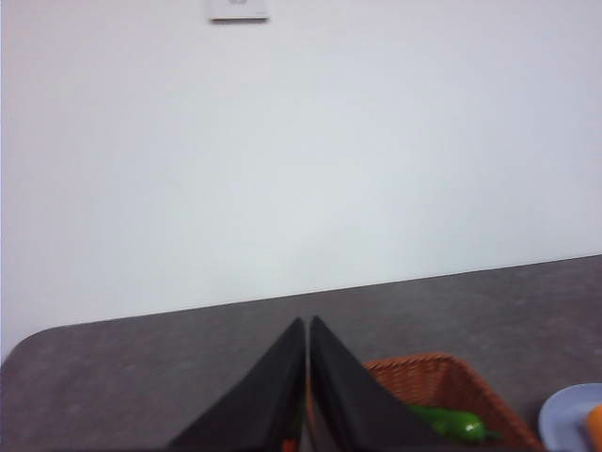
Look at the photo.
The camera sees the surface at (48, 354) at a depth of 26.3 inches.
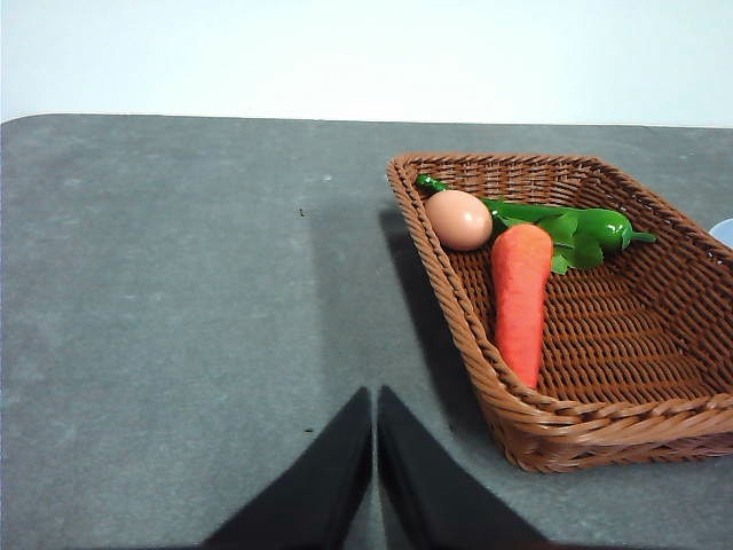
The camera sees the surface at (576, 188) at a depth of 18.3 inches.
